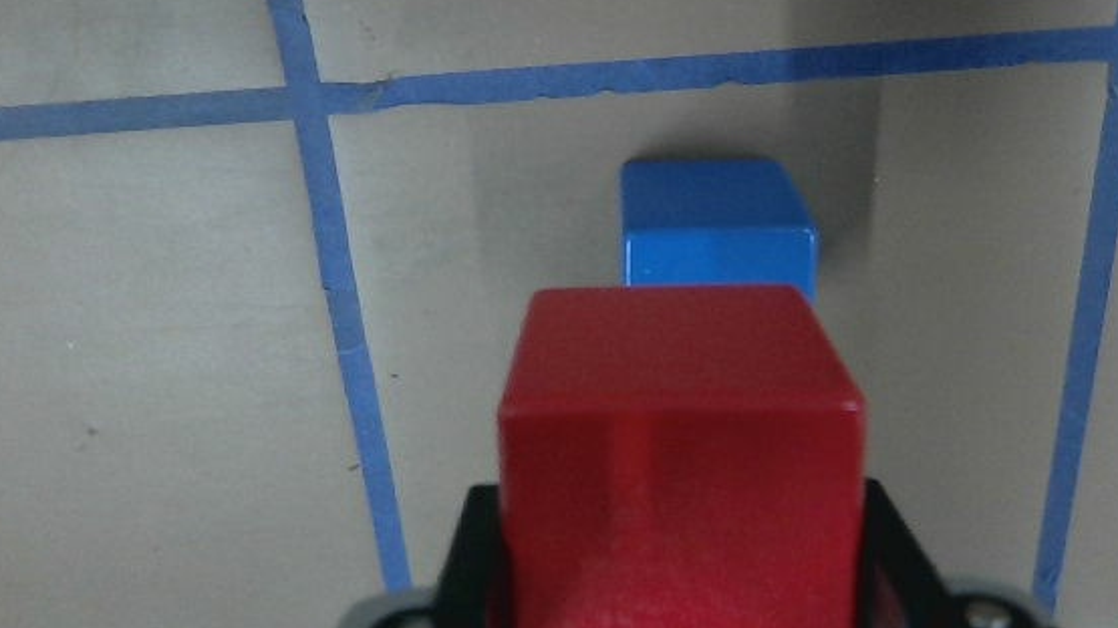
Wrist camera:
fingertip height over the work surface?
About 13.6 centimetres.

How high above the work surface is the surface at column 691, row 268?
About 5.0 centimetres.

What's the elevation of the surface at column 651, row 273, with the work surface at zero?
About 5.0 centimetres.

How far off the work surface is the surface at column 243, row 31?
About 0.0 centimetres.

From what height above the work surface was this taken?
About 26.2 centimetres.

